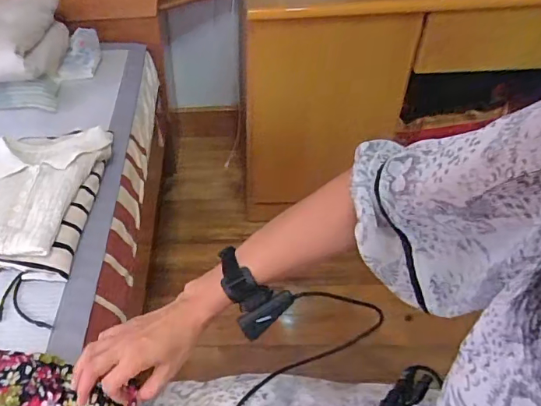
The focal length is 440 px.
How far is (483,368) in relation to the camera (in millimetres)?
276

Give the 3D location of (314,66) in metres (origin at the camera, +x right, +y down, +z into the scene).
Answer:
(0.107, -0.351, 1.153)

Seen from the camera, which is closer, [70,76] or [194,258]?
[70,76]

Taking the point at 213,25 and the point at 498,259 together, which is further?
the point at 213,25

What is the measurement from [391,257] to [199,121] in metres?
1.31

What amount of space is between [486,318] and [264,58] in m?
0.93

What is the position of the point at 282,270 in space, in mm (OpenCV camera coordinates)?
(10, 73, 507)

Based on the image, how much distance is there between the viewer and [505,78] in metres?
1.28

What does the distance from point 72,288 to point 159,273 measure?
0.64 m

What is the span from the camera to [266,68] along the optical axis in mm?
1142

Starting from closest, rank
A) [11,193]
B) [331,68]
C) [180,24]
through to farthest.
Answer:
[11,193], [331,68], [180,24]

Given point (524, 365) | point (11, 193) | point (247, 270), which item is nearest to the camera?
point (524, 365)

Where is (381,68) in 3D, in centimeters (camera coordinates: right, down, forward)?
(27.4, -34.7, 118.0)

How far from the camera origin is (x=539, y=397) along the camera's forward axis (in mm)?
239

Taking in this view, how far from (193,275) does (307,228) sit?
0.88 meters

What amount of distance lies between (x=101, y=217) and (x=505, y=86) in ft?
3.71

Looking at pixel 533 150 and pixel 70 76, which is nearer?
pixel 533 150

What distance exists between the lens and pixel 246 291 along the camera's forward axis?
0.53 meters

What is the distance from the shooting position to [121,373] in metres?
0.48

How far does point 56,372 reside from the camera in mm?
539

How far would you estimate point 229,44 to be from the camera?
1.50 m

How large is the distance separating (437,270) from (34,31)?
1.00 metres

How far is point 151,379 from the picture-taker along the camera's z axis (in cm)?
51.4
